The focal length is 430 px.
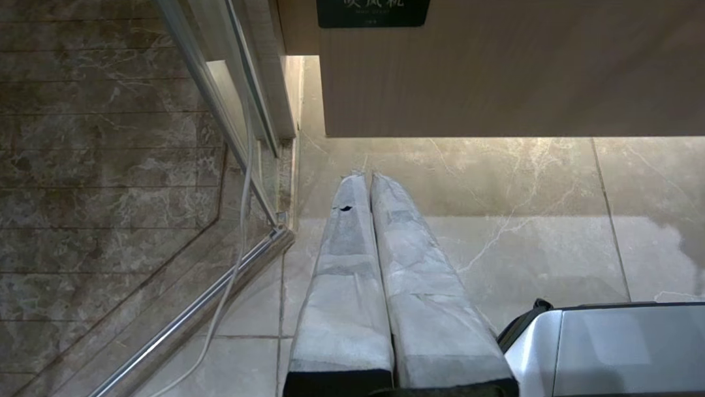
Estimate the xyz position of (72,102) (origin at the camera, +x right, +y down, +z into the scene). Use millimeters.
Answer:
(-572, -194, 811)

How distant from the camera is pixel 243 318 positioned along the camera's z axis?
27.23 inches

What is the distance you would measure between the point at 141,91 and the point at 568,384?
86.8cm

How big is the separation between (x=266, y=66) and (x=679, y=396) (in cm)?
61.9

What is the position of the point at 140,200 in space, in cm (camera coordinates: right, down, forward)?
(-39.0, 0.4, 73.5)

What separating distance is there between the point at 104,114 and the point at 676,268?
1.095 metres

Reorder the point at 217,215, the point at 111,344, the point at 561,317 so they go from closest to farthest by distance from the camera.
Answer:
the point at 561,317 → the point at 111,344 → the point at 217,215

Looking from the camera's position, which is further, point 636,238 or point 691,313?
point 636,238

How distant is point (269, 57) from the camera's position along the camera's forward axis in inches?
22.25

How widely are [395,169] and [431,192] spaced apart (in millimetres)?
81

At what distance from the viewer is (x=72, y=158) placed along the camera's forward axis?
762 mm

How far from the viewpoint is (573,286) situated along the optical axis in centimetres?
72.9

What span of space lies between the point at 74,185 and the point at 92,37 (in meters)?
0.353

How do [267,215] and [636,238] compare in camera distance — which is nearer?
[267,215]

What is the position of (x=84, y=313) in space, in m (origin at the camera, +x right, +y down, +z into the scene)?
(-0.442, 0.190, 0.649)

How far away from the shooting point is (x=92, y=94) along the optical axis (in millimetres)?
820

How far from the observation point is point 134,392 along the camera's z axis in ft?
2.090

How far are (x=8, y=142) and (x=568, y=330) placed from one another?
3.261ft

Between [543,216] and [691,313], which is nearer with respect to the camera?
[691,313]

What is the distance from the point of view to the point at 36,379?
2.015ft

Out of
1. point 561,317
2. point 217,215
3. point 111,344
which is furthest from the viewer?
point 217,215

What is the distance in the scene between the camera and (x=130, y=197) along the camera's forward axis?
2.414ft

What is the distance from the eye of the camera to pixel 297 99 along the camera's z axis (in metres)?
0.780
